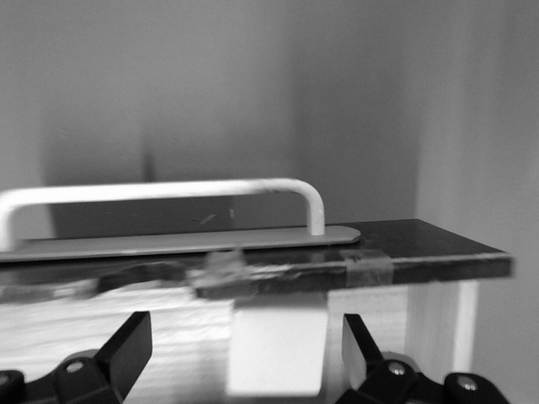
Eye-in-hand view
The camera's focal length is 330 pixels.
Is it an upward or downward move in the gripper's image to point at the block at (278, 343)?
Down
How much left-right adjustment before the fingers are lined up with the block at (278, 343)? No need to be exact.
14 mm to the right
